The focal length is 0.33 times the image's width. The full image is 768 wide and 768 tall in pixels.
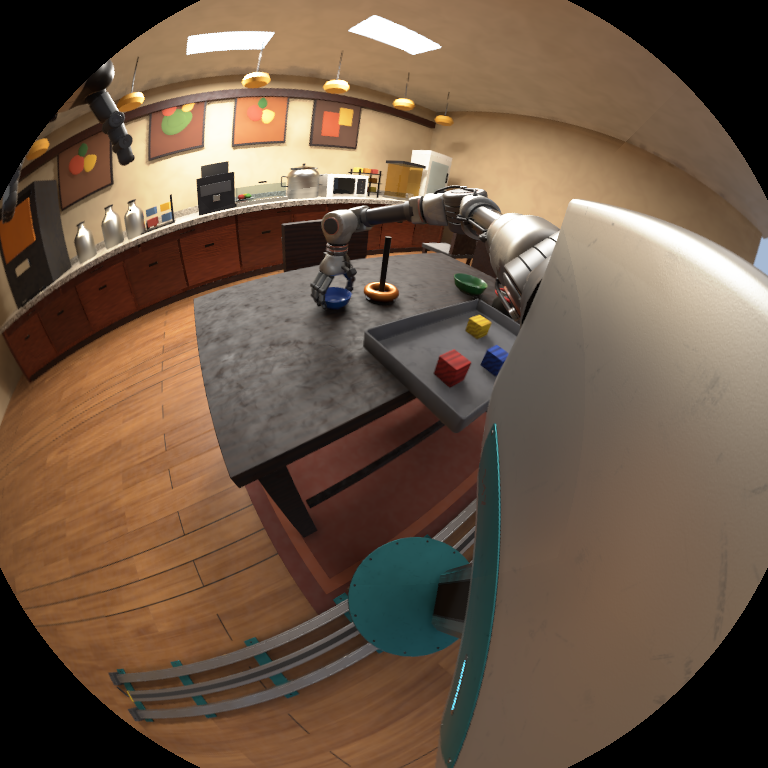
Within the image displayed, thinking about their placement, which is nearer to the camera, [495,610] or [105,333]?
[495,610]

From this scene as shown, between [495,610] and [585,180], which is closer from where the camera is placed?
[495,610]

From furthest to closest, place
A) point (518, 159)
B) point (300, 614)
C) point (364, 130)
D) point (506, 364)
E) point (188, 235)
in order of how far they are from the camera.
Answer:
point (364, 130) → point (518, 159) → point (188, 235) → point (300, 614) → point (506, 364)

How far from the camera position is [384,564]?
0.68 m

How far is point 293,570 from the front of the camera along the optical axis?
2.612 feet

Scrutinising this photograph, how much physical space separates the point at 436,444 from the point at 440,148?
5893 mm

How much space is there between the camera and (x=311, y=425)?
0.45m

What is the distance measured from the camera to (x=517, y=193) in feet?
10.37

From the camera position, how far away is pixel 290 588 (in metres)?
0.74

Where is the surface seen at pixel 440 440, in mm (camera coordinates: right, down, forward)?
(307, 307, 1350)

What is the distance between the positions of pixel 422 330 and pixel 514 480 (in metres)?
0.62

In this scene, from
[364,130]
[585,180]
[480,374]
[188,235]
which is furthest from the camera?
[364,130]

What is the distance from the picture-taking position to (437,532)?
38.97 inches

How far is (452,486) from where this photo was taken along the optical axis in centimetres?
115.8

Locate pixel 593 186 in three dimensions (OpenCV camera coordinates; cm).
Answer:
(315.3, -297.2, 208.3)

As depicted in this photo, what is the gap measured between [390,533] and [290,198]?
359.8 cm

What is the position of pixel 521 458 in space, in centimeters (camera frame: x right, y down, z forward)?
(8.2, 4.5, 13.4)

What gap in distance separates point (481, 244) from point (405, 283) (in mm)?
856

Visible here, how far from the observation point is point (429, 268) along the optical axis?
117.2 centimetres

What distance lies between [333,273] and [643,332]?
0.70 m

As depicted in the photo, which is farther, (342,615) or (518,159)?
(518,159)

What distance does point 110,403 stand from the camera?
1.13 m

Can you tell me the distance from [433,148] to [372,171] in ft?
8.13
